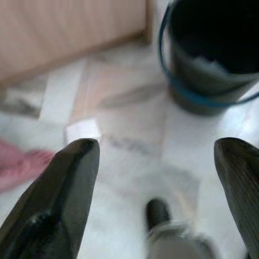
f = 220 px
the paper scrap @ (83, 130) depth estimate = 70.2 cm.
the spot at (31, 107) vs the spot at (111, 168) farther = The spot at (31, 107).
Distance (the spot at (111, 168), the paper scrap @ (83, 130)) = 15.2 cm.
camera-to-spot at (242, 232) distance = 7.5 cm.
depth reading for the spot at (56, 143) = 71.0 cm.
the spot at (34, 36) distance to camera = 60.7 cm.
